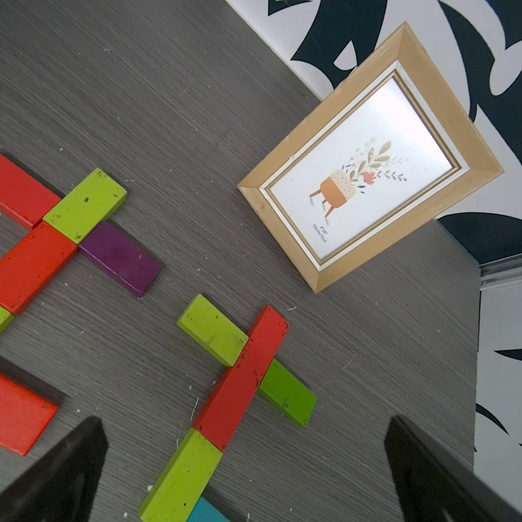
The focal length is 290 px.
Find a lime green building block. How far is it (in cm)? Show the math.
Pixel: (175, 493)
Edges: (163, 471), (200, 495)
Size in the image = √((200 - 163)² + (495 - 471)²) = 44 px
Actual size ≈ 3.3 cm
Distance = focal length × actual size / size in the image = 290 × 3.3 / 44 = 21.8 cm
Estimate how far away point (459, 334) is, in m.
0.451
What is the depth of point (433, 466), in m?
0.072
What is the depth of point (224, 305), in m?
0.279
